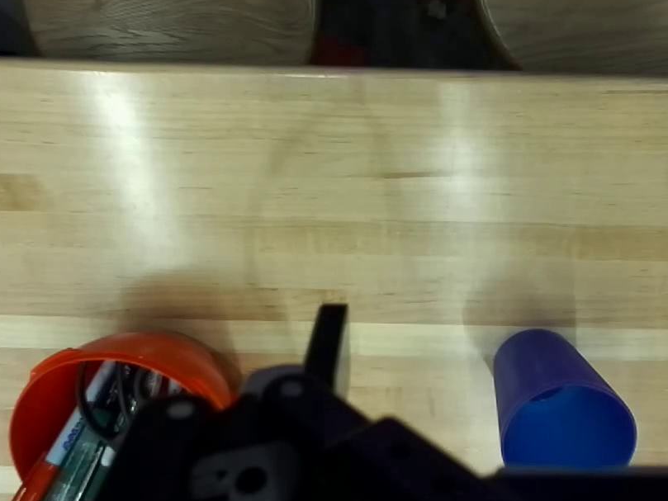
the blue cup at pixel (565, 419) camera distance:
426 mm
proximity winner the surface at (234, 346) vs the surface at (479, 87):
the surface at (479, 87)
range the blue cup at pixel (565, 419) to the surface at (101, 333):
347 mm
sensor-to-surface at (18, 237) distance:
453 mm
the surface at (579, 362) vs the surface at (101, 333) closest:
the surface at (579, 362)
